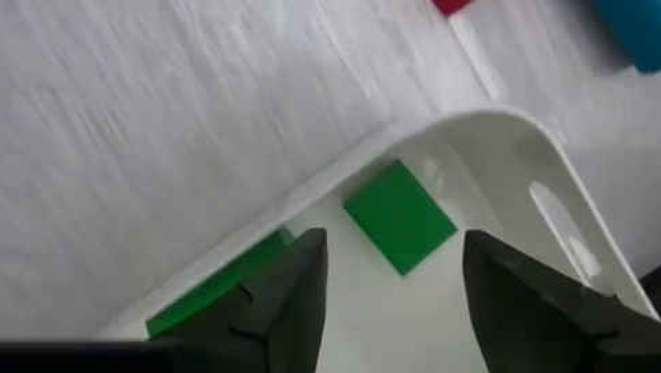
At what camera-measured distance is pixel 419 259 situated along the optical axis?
0.618 ft

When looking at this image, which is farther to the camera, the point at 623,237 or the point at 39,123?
the point at 623,237

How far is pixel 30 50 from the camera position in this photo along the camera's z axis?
0.596 feet

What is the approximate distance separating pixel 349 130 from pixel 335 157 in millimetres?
13

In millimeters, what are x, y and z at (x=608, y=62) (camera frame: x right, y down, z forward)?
(129, -57, 196)

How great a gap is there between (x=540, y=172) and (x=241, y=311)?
105 mm

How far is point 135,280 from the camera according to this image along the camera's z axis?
8.01 inches

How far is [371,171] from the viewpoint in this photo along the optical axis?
192 mm

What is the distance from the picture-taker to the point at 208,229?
0.658 feet

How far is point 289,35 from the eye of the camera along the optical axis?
0.611ft

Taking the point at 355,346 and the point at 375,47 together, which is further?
the point at 355,346

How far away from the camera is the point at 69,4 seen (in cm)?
17.9

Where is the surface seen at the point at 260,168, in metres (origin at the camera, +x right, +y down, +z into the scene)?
(-0.030, -0.008, 0.197)

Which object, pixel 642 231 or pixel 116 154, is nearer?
pixel 116 154

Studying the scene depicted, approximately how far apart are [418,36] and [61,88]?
0.149 metres

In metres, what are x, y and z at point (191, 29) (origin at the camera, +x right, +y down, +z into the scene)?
(-0.056, -0.064, 0.183)

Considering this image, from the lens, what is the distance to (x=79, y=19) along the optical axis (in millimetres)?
180

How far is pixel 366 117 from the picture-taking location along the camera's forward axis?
195mm

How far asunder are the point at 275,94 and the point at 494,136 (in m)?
0.093

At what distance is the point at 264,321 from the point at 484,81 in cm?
16.6

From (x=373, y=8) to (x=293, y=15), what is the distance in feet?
0.111
